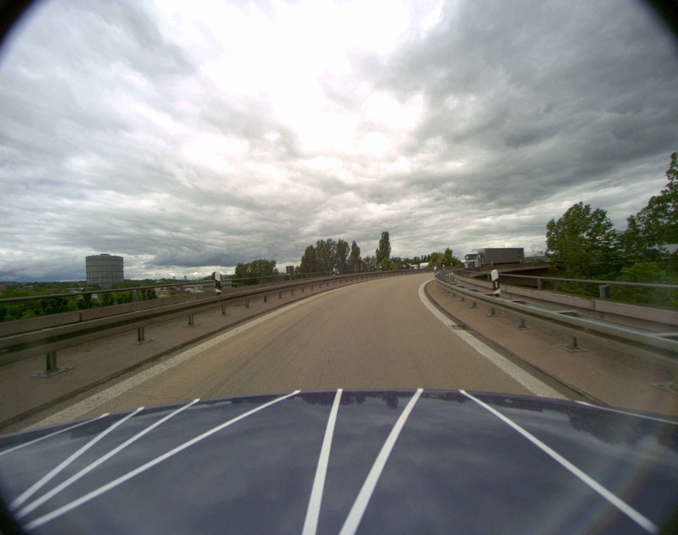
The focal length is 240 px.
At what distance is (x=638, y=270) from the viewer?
28944 mm

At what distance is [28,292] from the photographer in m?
32.0

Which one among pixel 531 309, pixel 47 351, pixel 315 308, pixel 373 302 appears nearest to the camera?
pixel 47 351

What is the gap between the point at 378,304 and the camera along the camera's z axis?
10.3 metres

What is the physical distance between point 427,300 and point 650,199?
186ft

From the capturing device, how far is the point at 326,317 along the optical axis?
26.3 ft

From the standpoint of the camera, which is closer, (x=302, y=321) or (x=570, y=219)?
(x=302, y=321)

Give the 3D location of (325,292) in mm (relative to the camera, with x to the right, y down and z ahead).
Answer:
(-895, 1354, 14723)

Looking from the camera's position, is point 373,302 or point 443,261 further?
point 443,261

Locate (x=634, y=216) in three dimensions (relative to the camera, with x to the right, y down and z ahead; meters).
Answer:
(53.26, -9.73, 43.16)

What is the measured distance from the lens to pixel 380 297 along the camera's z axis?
12.4 metres

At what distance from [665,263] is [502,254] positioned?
21.4 meters

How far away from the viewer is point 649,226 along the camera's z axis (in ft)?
136

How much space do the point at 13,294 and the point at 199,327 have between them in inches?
1964

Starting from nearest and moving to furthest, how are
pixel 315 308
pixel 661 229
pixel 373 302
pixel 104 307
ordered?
pixel 315 308
pixel 373 302
pixel 661 229
pixel 104 307

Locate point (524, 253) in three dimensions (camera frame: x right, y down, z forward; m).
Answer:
(38.59, -3.55, 49.89)

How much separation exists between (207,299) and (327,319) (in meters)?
4.02

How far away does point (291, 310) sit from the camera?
29.7 feet

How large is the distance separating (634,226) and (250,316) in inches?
2613

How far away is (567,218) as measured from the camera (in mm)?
47871

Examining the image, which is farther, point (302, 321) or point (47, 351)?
point (302, 321)

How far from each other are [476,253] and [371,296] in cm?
3942

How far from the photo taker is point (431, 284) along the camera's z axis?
1794cm
